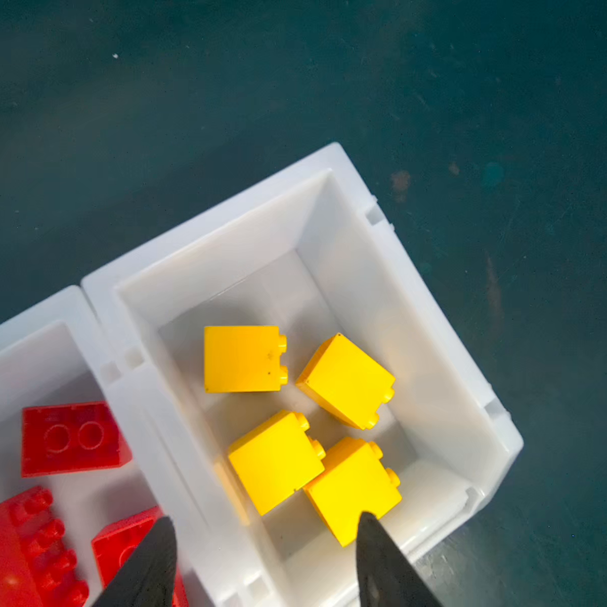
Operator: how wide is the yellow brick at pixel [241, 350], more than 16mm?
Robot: yes
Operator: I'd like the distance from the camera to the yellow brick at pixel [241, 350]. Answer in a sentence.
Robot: The range from the camera to the yellow brick at pixel [241, 350] is 17.3cm.
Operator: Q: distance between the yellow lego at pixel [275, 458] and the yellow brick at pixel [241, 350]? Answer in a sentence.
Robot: The yellow brick at pixel [241, 350] lies at a distance from the yellow lego at pixel [275, 458] of about 5.3cm.
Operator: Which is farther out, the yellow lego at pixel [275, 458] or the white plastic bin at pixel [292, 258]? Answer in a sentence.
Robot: Of the yellow lego at pixel [275, 458] and the white plastic bin at pixel [292, 258], the one farther from the camera is the white plastic bin.
